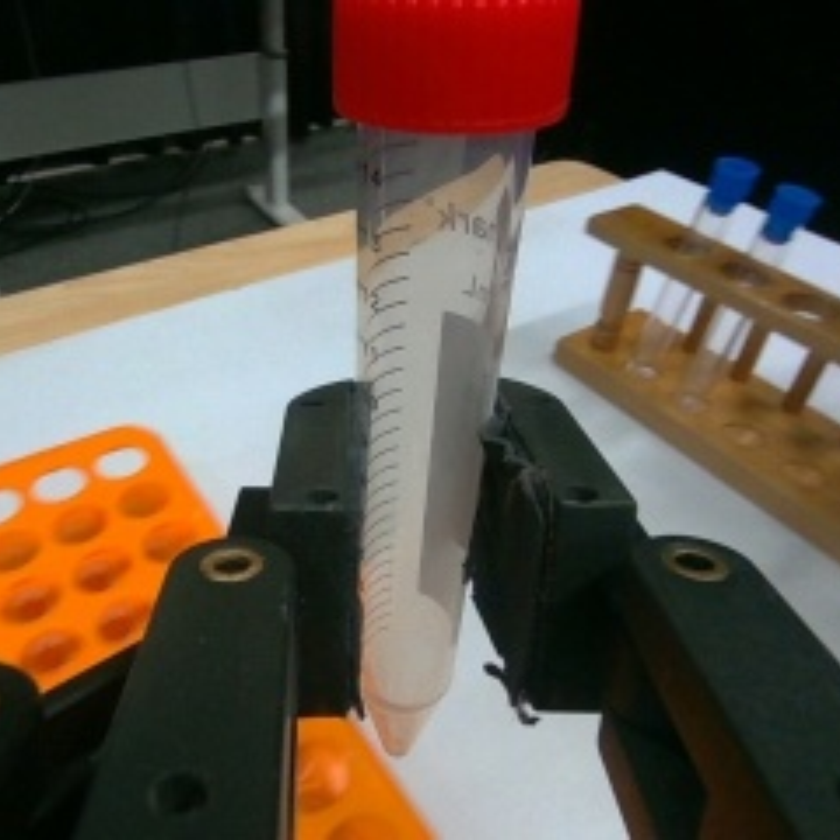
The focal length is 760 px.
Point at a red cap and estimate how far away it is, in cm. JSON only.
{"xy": [446, 64], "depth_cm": 6.1}
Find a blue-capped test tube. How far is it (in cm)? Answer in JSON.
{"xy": [736, 169], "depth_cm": 31.3}
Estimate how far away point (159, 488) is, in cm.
26.6
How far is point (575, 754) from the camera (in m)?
0.245
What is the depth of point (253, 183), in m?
2.133
